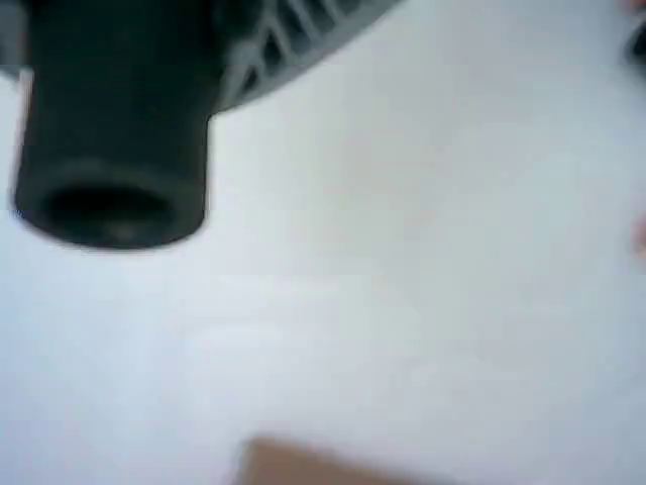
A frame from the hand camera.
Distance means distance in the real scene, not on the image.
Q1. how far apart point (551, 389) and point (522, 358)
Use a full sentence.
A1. The real-world distance between point (551, 389) and point (522, 358) is approximately 0.023 m.

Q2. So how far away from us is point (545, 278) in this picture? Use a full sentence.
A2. From the viewpoint of this photo, point (545, 278) is 0.291 m away.

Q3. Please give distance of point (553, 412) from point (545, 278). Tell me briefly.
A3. Straight-line distance, point (553, 412) to point (545, 278): 0.081 m.

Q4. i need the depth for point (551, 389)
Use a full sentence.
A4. From the look of it, point (551, 389) is 0.262 m from the camera.

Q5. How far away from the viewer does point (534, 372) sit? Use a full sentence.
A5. Relative to the camera, point (534, 372) sits at a depth of 0.266 m.

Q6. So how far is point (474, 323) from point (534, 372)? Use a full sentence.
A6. Between point (474, 323) and point (534, 372), the distance is 0.042 m.

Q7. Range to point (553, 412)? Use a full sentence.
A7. Point (553, 412) lies at roughly 0.257 m from the camera.

